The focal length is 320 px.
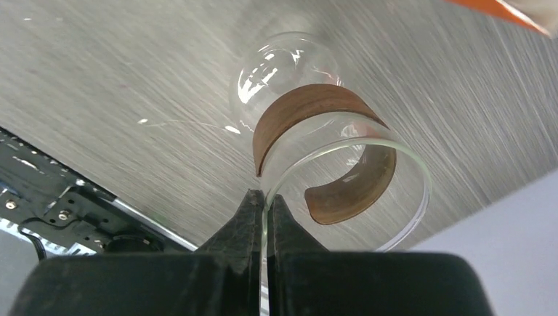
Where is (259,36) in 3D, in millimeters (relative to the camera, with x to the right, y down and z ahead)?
(-16, -98, 254)

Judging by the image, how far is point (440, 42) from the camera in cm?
26.7

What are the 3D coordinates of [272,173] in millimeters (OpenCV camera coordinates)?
(-3, 7, 134)

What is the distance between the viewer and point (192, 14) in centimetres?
24.0

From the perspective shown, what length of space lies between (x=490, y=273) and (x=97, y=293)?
44.5 centimetres

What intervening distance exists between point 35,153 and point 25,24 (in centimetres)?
12.5

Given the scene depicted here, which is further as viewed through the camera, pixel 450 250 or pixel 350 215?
pixel 450 250

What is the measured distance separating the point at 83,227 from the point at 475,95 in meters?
0.43

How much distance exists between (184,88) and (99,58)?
71mm

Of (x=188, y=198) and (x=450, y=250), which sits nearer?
(x=188, y=198)

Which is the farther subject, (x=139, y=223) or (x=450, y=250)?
(x=450, y=250)

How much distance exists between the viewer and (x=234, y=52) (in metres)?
0.26

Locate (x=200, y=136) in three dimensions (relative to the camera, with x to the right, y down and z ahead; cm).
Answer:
(-7.6, -2.1, 30.2)

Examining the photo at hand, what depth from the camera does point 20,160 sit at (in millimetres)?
302

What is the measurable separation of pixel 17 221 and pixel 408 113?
1.426 feet

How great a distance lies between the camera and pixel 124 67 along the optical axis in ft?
0.85

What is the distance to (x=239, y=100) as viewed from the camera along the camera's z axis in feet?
0.93

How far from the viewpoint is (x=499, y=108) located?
309 mm

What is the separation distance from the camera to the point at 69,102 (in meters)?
0.27

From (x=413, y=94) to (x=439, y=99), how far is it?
2.7 cm

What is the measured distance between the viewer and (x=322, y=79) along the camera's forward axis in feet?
0.89

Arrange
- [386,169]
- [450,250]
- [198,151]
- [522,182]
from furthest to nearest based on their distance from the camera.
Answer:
[450,250] > [522,182] > [198,151] > [386,169]

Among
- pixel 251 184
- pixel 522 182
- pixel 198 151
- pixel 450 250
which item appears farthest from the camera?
pixel 450 250
